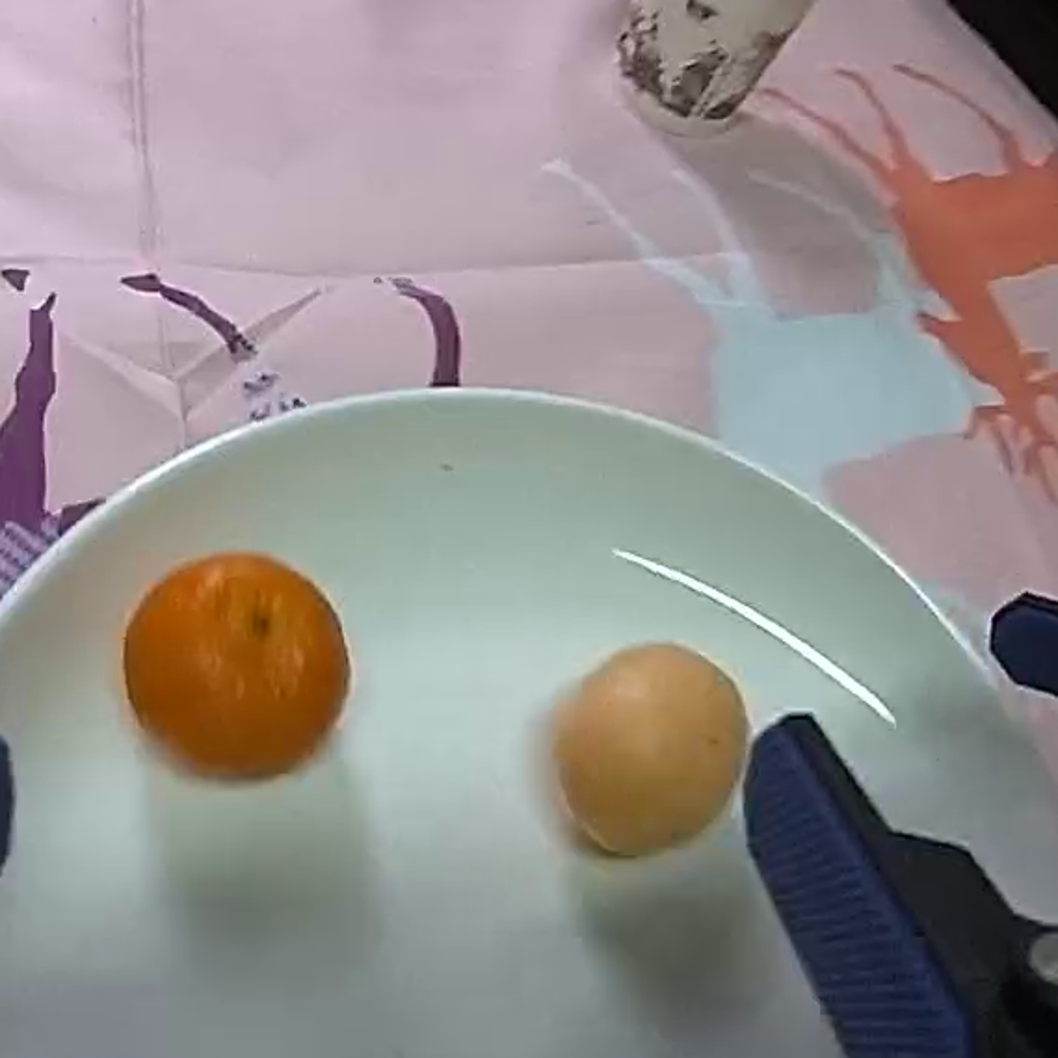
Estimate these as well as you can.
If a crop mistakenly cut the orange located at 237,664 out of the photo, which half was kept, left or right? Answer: Right
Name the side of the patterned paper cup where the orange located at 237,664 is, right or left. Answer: Left
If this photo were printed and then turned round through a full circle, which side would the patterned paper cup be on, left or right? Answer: Right
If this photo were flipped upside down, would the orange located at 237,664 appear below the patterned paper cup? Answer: No
